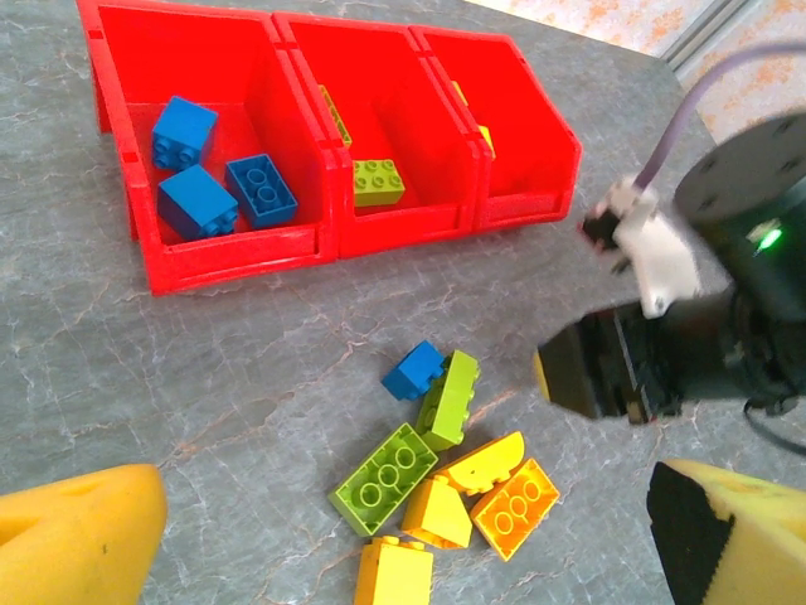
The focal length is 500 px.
If the blue brick near (194, 204) were moved to the other side of the green lego near (391, 473), which way would it travel in the picture, right or left?
right
If you stood opposite the camera facing the lens, which side is the blue brick near (194, 204) on, right or left?
right
